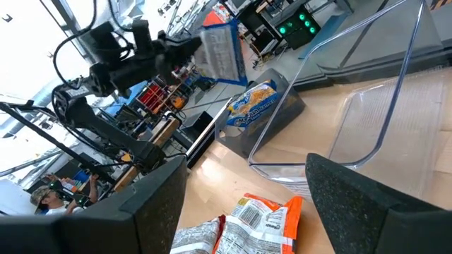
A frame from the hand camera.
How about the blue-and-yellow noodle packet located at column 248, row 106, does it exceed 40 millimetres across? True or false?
True.
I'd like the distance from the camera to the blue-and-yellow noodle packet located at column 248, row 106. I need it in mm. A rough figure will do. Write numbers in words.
Four hundred ninety-six millimetres.
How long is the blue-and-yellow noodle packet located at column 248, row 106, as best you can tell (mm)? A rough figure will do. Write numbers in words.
One hundred thirty-six millimetres.
